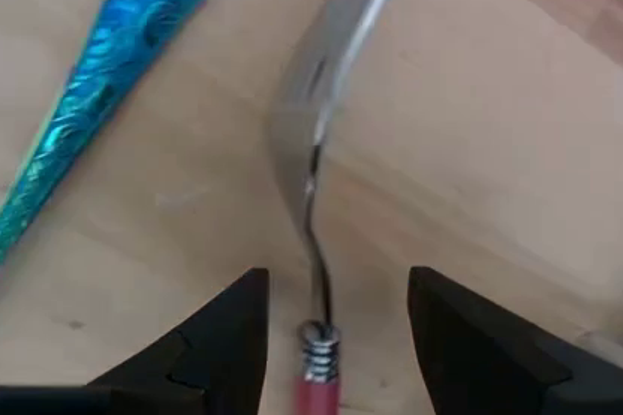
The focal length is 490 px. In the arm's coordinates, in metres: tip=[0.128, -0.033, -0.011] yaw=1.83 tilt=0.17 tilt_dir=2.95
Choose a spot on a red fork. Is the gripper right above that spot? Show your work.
Red fork: at (318, 406)
Spot straight below the gripper: (344, 282)
Offset right in the image ~ -0.006 m
Offset up in the image ~ -0.028 m
Image right, in the arm's axes = (cos(yaw), sin(yaw)) = (cos(1.83), sin(1.83)) = (-0.256, 0.967)
Image up, in the arm's axes = (-sin(yaw), cos(yaw)) = (-0.967, -0.256)
Move = offset right * image right + offset up * image up = -0.006 * (-0.256, 0.967) + (-0.028) * (-0.967, -0.256) = (0.029, 0.001) m
Goal = tip + move = (0.128, -0.033) + (0.029, 0.001) = (0.157, -0.032) m
Distance to move = sqrt(0.029**2 + 0.001**2) = 0.029 m
Lined up (within 0.02 m)? 0.029 >= 0.02, so no
